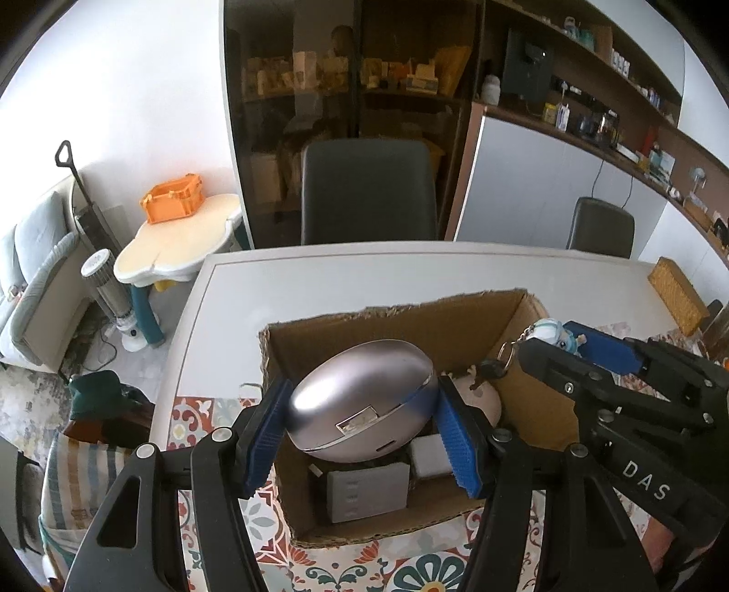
Can you tell how far the open cardboard box at (392,319) is from the camera? Give it in cm.
21.1 centimetres
Please determine how far apart the open cardboard box at (392,319) and the white block at (367,494) are. Give it in cm.
15.4 centimetres
Which one is closer up, the point at (302,298) or the silver egg-shaped case at (362,403)?
the silver egg-shaped case at (362,403)
Depth of the point at (472,162) from the viewer? Give it in cm.
84.2 centimetres
depth of the white block at (367,494)
Give it in cm.
20.4 centimetres
What's the distance from my viewpoint to the point at (403,382)? Give it in cm.
9.9 centimetres
Depth of the point at (555,261) from the viewer? Give it in cm.
53.1 centimetres
